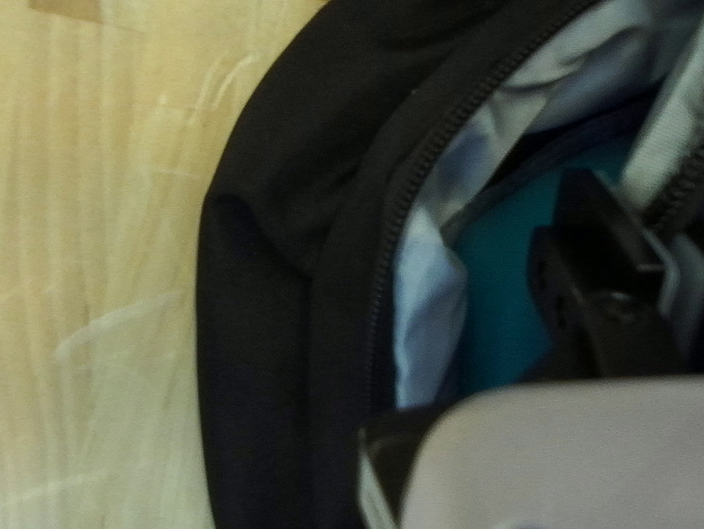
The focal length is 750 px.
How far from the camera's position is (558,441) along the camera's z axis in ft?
0.250

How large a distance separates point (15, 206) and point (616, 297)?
0.139 meters

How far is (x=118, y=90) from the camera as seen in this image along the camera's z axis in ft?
0.608

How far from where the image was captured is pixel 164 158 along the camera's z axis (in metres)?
0.199

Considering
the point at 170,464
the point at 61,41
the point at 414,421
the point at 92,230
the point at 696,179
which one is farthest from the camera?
the point at 170,464

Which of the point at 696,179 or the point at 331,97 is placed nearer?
the point at 696,179

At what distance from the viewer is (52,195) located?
0.184 m

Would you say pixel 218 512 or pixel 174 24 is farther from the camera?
pixel 218 512

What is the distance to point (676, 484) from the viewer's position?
7.3cm

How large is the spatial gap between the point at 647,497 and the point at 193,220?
0.161m

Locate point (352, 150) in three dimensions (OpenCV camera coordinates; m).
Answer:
(0.000, -0.031, 0.197)

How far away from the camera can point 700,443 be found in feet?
0.250

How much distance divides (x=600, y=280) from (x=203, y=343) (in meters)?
0.123

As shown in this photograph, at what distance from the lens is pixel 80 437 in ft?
0.693

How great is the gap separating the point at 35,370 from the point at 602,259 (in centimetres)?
14.6

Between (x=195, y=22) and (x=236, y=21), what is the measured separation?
0.012 m

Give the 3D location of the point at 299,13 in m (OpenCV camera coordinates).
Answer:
(-0.015, -0.073, 0.211)

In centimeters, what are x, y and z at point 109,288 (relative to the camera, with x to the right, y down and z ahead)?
(-6.6, 0.7, 20.2)

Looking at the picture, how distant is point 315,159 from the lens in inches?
7.70

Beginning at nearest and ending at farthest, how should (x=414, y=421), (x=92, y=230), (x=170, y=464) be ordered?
(x=414, y=421)
(x=92, y=230)
(x=170, y=464)

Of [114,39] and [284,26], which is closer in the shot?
[114,39]

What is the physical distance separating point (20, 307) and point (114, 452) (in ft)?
0.185

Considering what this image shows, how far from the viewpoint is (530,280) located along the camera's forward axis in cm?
15.7
